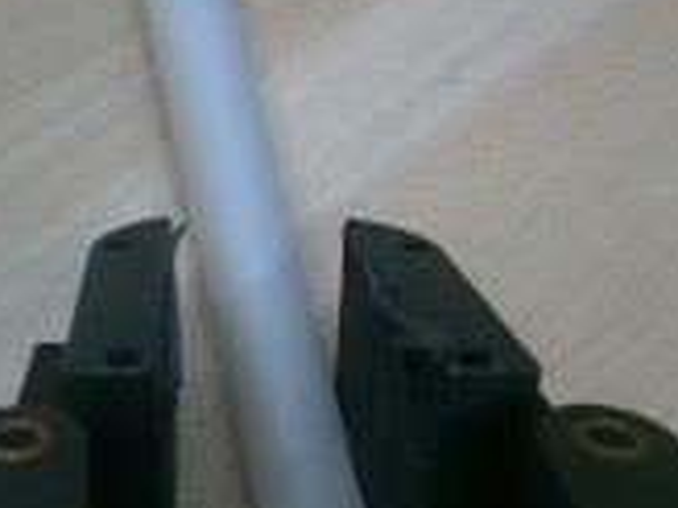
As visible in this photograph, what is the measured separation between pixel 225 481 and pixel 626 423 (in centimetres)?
4.9

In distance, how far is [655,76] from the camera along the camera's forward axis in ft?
0.456

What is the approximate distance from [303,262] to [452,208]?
22mm

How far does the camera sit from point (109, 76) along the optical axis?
0.407 ft

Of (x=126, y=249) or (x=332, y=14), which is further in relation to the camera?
(x=332, y=14)

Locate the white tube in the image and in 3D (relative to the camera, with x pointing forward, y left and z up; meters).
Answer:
[225, 179], at (0.115, 0.015, 0.010)

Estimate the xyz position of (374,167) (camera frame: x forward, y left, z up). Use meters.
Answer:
(0.126, -0.004, 0.012)

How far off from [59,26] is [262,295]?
0.058 metres

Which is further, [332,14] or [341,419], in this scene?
[332,14]

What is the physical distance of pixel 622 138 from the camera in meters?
0.134

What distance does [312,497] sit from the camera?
8.9 centimetres

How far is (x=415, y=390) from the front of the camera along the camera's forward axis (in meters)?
0.078

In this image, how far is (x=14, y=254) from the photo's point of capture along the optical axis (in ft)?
0.370

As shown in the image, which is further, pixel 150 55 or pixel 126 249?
pixel 150 55

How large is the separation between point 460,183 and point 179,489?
56 millimetres

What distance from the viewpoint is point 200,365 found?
0.370 ft

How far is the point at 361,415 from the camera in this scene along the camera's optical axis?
0.090 meters

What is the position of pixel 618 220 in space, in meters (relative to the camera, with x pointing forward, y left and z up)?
(0.130, -0.037, 0.005)
